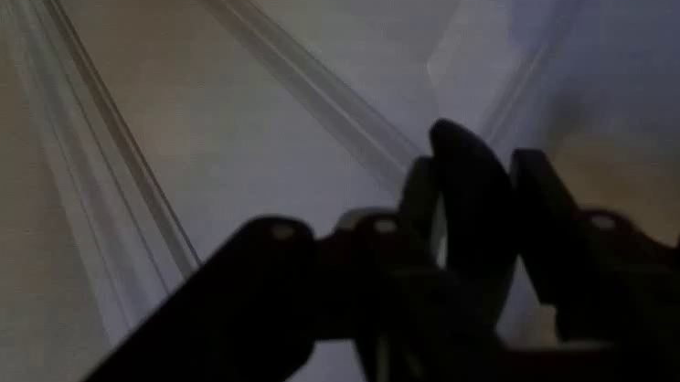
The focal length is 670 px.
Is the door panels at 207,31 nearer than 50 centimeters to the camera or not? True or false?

true

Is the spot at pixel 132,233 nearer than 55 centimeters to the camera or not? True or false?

true

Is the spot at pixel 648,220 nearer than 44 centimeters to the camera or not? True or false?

true

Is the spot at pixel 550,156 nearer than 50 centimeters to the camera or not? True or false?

true

